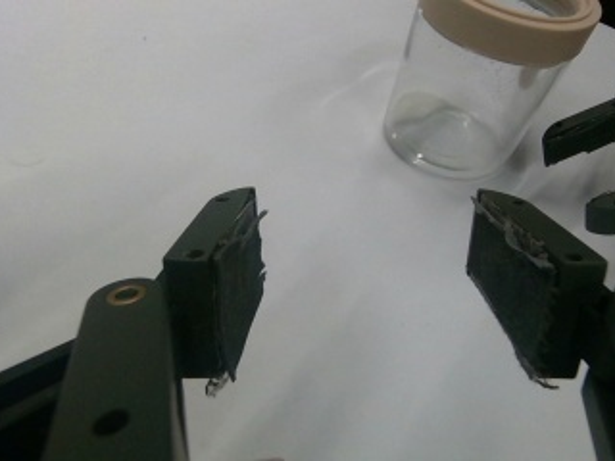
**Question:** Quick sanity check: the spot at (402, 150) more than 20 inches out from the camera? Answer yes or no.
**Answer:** No.

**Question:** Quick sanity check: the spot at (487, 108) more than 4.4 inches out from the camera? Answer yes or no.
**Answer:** Yes.

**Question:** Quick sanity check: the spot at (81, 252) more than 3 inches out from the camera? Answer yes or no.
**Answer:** Yes.

